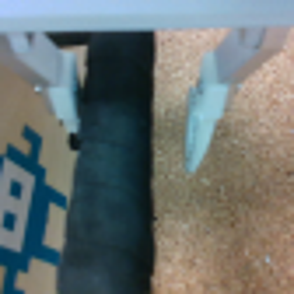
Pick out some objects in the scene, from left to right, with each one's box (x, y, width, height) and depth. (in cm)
- cardboard box: [0, 66, 77, 228]; 20.5 cm
- black fabric roll: [60, 32, 94, 262]; 11.6 cm

